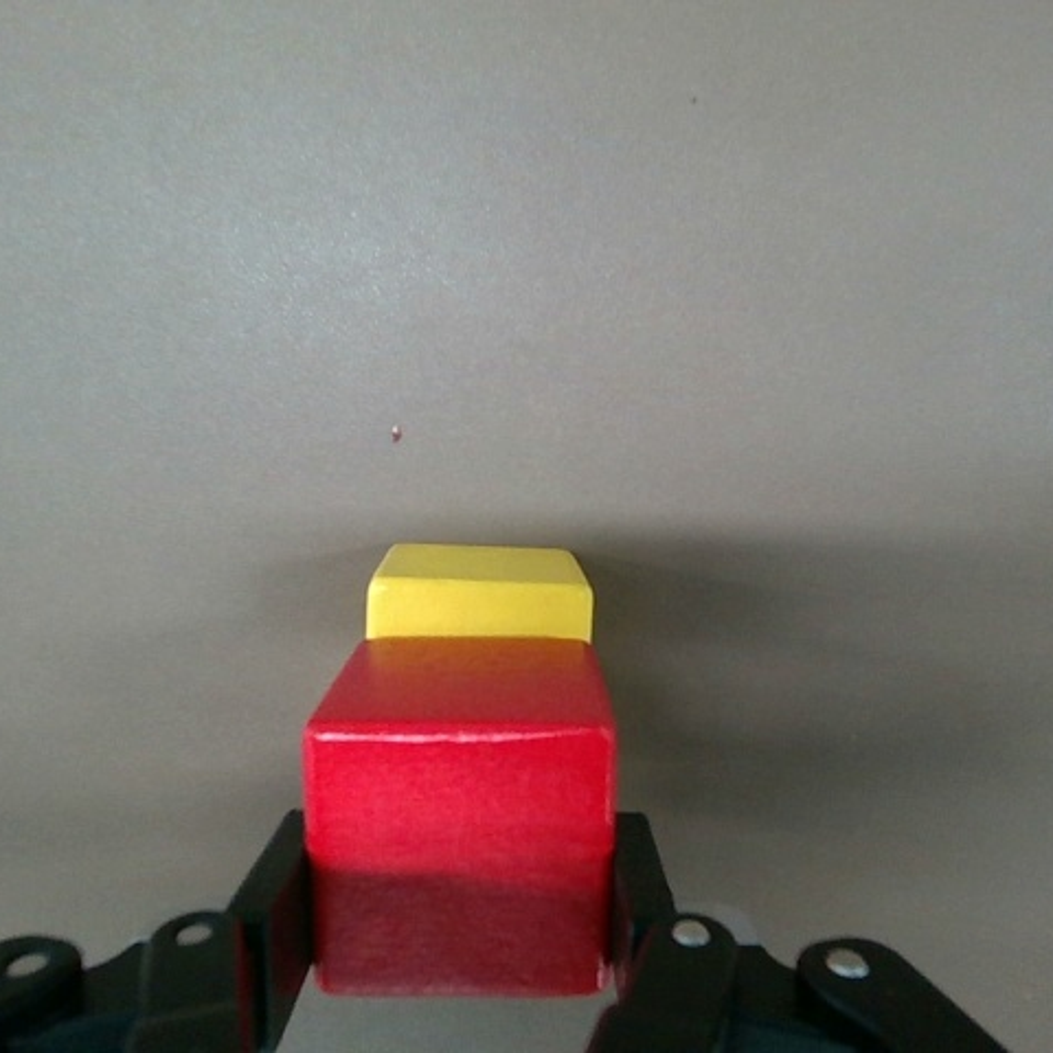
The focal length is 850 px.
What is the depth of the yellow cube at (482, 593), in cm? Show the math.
Actual span ≈ 4.8 cm
Opposite edges: (368, 591), (594, 595)
Span in pixels = √((594 − 368)² + (595 − 591)²) = 226 px
Depth = focal length × actual span ÷ span in pixels = 850 × 4.8 ÷ 226 = 18.1 cm
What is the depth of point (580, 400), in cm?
22.0
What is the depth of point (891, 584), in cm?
23.1
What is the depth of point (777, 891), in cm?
24.5
